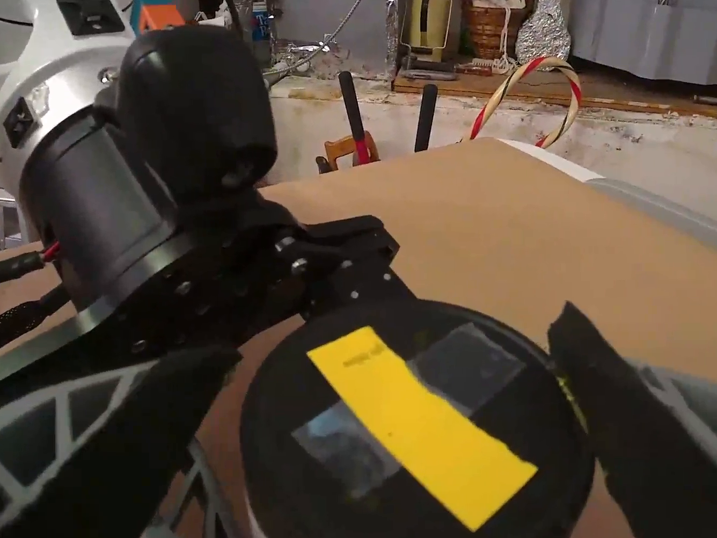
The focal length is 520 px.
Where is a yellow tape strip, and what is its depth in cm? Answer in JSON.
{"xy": [468, 470], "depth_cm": 8.9}
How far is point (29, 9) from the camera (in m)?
0.174
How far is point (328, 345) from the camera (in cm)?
11.1
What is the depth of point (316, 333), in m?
0.113
